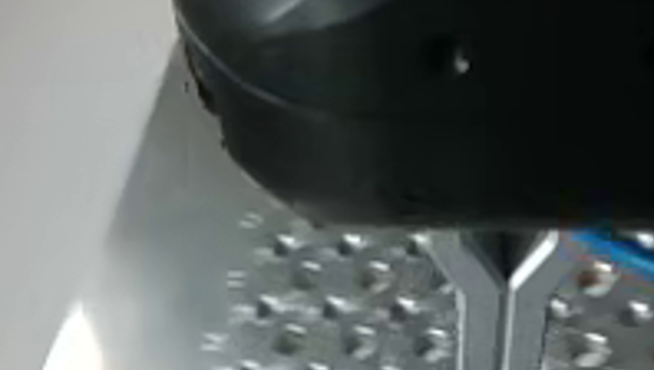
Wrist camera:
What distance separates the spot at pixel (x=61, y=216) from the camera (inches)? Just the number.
13.1
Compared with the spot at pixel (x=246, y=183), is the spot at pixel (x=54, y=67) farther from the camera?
yes
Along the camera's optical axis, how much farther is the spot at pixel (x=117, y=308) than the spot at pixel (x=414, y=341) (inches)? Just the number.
1.6
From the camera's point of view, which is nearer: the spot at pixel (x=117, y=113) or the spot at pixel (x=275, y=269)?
spot at pixel (x=275, y=269)
